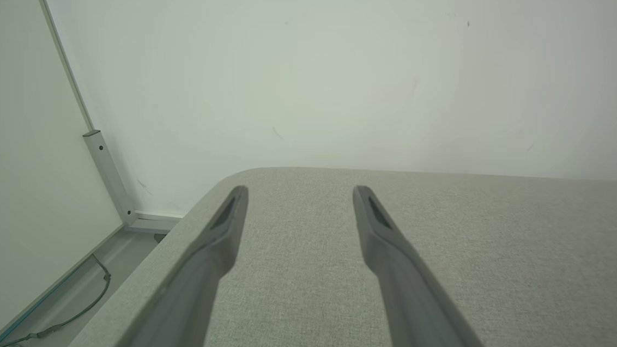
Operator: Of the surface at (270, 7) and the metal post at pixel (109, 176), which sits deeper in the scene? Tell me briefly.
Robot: My answer is the metal post at pixel (109, 176).
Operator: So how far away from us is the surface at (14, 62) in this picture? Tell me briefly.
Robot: The surface at (14, 62) sits about 0.476 m away.
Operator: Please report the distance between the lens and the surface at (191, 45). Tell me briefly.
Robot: Around 0.561 m.
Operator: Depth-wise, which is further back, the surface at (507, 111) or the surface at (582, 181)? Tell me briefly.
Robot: the surface at (507, 111)
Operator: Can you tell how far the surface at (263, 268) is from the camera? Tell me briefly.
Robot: Estimated at 0.280 m.
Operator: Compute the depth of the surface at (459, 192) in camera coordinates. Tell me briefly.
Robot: 0.388 m from the camera.
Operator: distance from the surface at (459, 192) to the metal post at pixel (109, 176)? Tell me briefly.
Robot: They're about 0.826 m apart.
